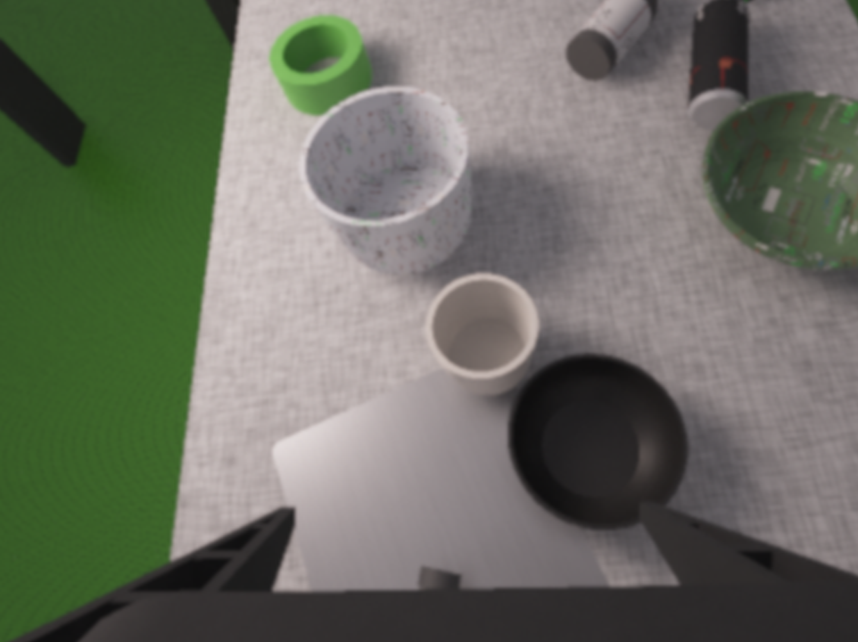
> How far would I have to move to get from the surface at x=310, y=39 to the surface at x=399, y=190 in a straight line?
around 0.232 meters
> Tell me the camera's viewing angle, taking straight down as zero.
around 25°
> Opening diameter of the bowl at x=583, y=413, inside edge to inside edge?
around 0.123 meters
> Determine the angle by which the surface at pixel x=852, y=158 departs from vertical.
around 45°
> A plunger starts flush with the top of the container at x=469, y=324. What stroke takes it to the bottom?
around 0.067 meters
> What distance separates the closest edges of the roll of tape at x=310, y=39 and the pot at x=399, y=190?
around 0.096 meters
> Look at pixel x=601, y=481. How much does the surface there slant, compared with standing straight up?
around 90°
